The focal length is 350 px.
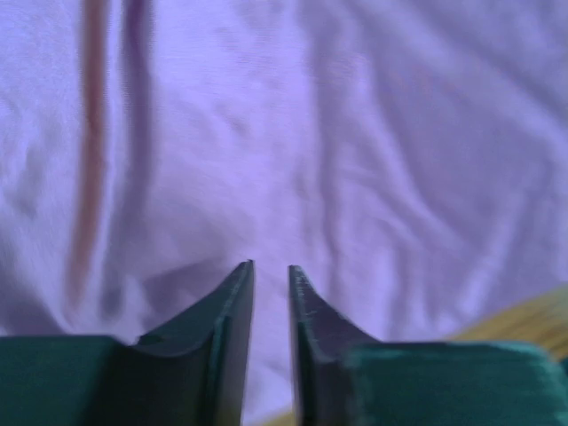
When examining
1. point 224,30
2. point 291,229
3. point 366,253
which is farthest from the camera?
point 366,253

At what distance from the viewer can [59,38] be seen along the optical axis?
0.153m

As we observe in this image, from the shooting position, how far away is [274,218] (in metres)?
0.204

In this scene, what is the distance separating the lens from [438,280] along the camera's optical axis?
26.4 cm

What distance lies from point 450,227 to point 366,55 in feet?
0.460

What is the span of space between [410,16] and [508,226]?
0.187 metres

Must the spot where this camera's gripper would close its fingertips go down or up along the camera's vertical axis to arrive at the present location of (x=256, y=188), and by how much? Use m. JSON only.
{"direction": "up", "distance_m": 0.040}

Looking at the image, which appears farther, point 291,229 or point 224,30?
point 291,229

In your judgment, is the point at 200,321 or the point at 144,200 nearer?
the point at 200,321

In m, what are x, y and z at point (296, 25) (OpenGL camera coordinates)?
(0.004, 0.109, -0.197)

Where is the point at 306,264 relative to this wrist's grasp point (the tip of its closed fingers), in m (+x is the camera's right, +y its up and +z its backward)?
(0.019, -0.006, -0.068)

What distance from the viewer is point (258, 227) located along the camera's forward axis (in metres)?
0.201

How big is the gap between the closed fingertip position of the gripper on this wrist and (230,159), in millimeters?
74

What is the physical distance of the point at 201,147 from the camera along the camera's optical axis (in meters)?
0.183

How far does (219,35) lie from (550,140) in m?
0.294

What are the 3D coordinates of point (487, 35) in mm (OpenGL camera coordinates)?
(149, 136, -257)

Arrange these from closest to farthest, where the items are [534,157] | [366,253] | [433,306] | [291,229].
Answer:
[291,229], [366,253], [433,306], [534,157]

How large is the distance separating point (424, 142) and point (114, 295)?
217mm

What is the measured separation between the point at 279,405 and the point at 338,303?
7.4 centimetres

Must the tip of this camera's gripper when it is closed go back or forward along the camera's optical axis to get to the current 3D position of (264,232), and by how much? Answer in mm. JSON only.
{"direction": "forward", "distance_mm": 54}

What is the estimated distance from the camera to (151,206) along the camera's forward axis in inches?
6.94

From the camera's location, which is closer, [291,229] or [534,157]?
[291,229]

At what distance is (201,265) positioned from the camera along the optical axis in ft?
0.622

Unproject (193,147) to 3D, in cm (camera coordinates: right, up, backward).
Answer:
(-5.0, 3.6, -18.2)

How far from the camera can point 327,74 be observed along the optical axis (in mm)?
208

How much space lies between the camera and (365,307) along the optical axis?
238mm

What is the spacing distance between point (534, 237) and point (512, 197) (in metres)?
0.050
